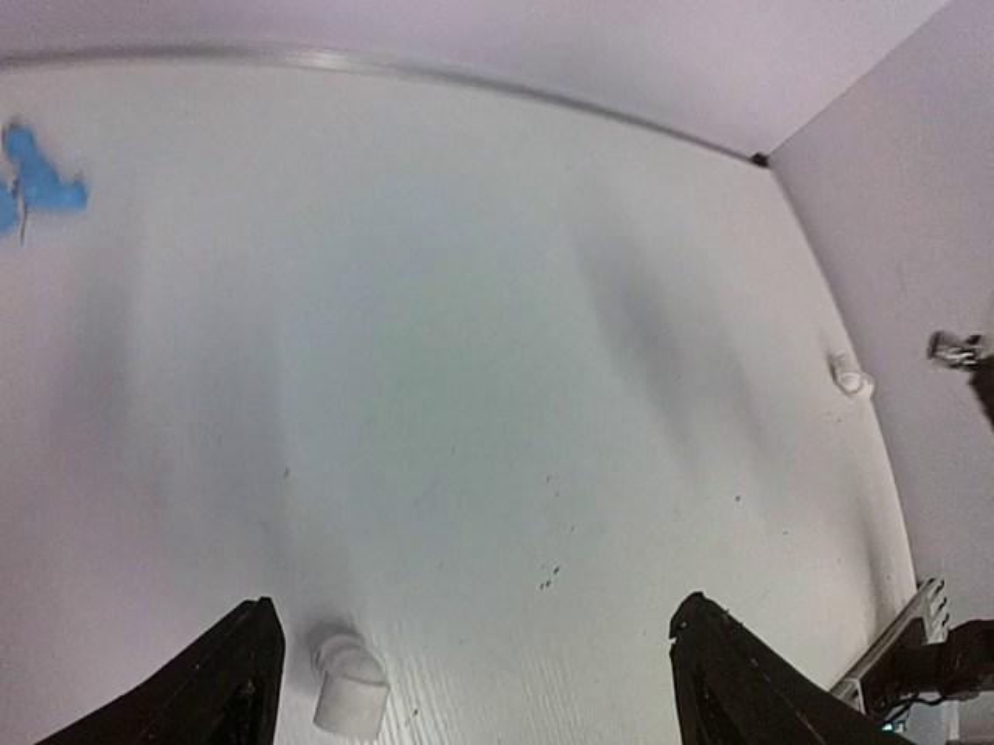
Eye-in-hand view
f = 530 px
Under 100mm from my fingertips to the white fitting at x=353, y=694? no
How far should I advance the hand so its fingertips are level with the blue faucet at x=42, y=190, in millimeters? 223
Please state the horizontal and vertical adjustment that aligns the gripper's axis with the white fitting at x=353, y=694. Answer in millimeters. 63 to the left; 146 down
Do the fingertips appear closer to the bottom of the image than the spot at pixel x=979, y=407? yes
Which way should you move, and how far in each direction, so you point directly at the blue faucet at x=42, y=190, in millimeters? 304 to the left; 82 up
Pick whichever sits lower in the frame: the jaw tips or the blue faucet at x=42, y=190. the jaw tips
